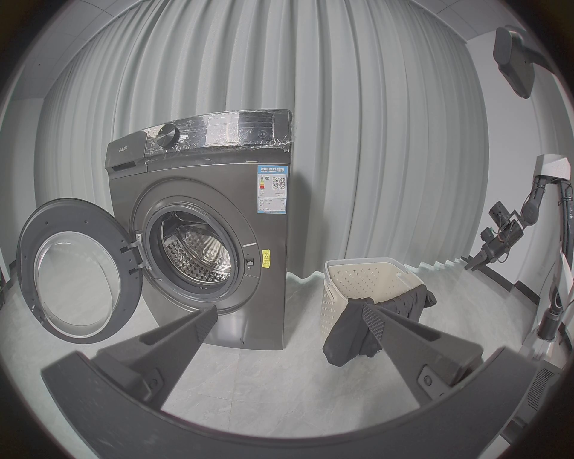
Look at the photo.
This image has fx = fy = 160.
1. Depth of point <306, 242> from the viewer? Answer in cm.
98 cm.
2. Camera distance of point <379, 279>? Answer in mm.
713 mm.
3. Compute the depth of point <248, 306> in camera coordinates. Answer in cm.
47 cm.
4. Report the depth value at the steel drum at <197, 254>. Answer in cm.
67 cm.
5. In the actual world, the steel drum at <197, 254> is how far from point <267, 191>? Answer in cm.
54 cm.
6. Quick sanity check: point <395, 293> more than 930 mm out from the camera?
No.
